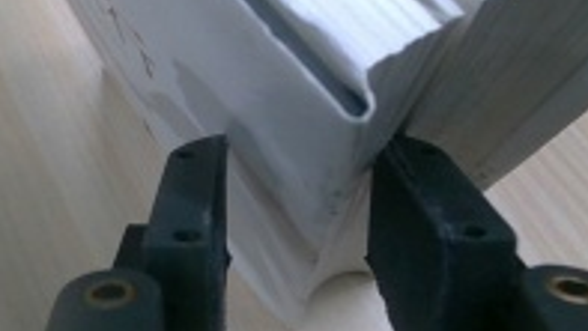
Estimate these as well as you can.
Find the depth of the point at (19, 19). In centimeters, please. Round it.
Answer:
30 cm
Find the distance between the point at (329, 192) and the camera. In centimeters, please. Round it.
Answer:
11 cm
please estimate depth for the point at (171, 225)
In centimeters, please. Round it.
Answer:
8 cm
